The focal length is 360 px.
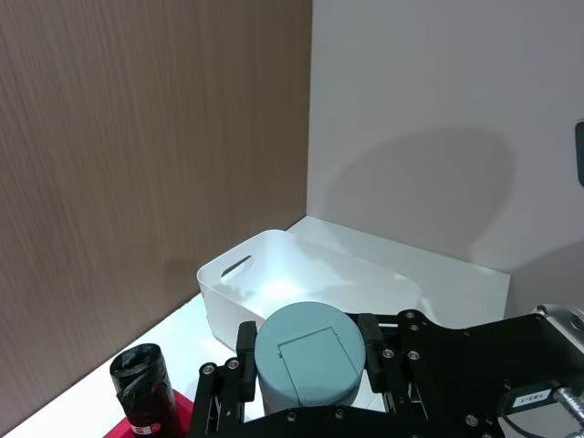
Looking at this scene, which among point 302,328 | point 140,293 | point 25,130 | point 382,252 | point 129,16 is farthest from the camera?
point 382,252

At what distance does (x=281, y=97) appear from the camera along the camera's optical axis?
744mm

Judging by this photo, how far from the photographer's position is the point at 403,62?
0.693 meters

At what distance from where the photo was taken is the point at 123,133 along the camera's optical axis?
47.3 cm

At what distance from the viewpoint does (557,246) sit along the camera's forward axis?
670mm

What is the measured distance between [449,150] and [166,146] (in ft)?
1.734

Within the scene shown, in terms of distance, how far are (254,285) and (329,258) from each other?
0.154 meters

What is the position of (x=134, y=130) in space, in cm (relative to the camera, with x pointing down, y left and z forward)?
(-11.3, 21.6, 48.5)

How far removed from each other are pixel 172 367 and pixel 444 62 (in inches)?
27.31

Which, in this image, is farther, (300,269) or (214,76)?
(300,269)

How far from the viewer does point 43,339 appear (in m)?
0.449

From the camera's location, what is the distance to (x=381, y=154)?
788 mm

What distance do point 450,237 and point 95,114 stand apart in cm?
69.4

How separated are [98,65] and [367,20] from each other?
1.670 feet

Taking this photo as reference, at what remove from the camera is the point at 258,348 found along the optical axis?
0.165 m

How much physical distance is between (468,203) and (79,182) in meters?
0.683

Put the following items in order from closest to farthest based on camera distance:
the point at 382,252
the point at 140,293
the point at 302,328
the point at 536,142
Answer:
the point at 302,328 < the point at 140,293 < the point at 536,142 < the point at 382,252

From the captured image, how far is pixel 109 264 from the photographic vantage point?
505mm

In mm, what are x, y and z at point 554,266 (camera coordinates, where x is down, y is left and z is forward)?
(102, -501, 686)

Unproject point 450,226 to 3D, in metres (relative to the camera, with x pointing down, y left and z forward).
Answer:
(0.027, -0.334, 0.766)

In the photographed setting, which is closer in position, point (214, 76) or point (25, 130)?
point (25, 130)

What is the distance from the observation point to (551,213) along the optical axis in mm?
655

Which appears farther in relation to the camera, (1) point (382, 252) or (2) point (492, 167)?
(1) point (382, 252)
